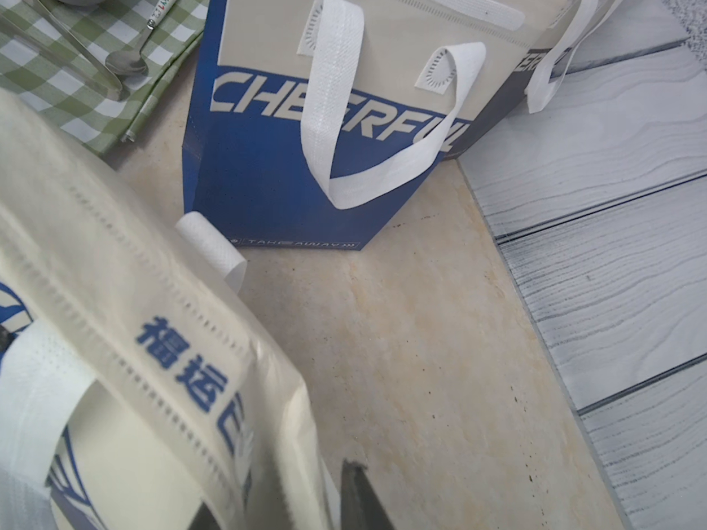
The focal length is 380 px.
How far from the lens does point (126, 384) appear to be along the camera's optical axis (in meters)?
0.07

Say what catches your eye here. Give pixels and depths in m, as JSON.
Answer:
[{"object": "white handle", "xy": [34, 425], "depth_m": 0.104}]

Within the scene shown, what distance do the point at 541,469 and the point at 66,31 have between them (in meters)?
0.66

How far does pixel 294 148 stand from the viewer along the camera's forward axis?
271 mm

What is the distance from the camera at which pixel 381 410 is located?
1.268 feet

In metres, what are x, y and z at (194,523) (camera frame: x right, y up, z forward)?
(-0.031, -0.047, 0.071)

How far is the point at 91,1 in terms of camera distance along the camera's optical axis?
34.7 centimetres

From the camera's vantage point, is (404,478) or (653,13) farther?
(653,13)

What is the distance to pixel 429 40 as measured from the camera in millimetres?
233

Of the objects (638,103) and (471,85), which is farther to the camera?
(638,103)

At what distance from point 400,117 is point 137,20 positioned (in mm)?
330

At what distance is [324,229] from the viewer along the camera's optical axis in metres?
0.37

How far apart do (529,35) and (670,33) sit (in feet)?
0.85

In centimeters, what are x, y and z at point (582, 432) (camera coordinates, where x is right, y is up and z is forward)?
(26.7, -18.5, 50.7)

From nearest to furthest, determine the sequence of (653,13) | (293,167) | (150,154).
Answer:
(293,167), (150,154), (653,13)

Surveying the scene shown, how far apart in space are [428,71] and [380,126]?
44mm

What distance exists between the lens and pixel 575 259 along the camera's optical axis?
493mm

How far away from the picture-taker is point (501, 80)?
0.888 ft
